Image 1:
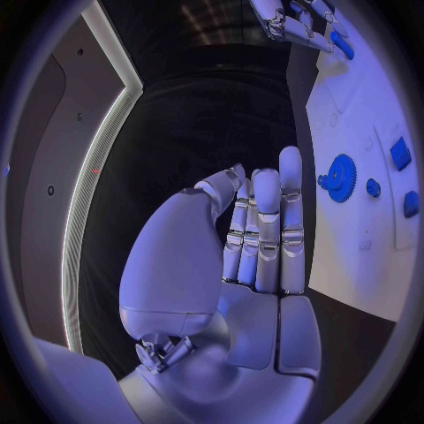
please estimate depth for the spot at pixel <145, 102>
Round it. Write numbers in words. One hundred seven centimetres.
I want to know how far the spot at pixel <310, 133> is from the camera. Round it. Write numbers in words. Twenty-three centimetres.
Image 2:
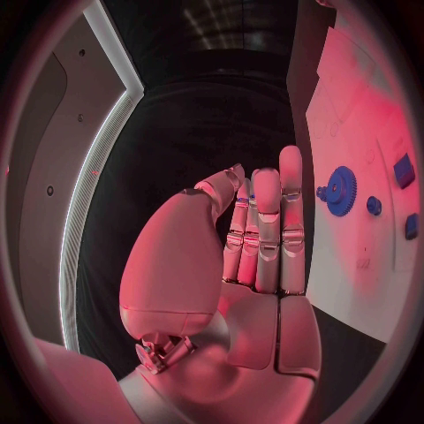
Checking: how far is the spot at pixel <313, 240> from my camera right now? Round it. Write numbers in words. Nineteen centimetres.
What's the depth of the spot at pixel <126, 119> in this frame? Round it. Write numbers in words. One hundred ten centimetres.
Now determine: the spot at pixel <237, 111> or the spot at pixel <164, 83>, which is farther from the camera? The spot at pixel <164, 83>.
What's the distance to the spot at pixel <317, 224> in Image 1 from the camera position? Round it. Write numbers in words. Eighteen centimetres.
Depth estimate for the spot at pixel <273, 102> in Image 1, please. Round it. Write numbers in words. Seventy-two centimetres.
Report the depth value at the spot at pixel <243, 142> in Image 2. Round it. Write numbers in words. Seventy-two centimetres.
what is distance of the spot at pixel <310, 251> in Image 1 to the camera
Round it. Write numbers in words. Nineteen centimetres.
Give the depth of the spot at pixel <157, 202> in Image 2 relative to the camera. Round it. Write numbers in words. Seventy-four centimetres.
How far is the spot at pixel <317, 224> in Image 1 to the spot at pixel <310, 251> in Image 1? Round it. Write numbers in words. Five centimetres.
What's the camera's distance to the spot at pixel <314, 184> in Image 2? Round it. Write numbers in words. Twenty-one centimetres.
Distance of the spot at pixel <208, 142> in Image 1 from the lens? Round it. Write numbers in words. Seventy-five centimetres.
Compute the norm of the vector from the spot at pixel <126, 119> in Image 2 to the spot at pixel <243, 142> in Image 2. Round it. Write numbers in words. One hundred forty-eight centimetres.
